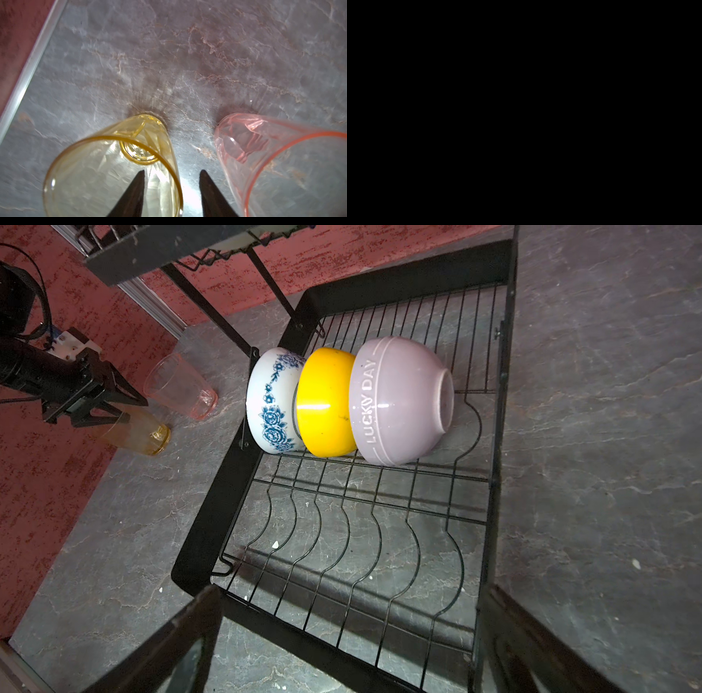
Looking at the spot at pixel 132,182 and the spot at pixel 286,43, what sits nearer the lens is the spot at pixel 132,182.
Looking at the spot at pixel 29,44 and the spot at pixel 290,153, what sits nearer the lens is the spot at pixel 29,44.
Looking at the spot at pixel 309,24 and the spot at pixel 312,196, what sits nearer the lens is the spot at pixel 309,24.
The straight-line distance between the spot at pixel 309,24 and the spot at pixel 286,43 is 2.9 cm.
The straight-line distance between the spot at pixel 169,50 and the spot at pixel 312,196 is 28.3 cm.
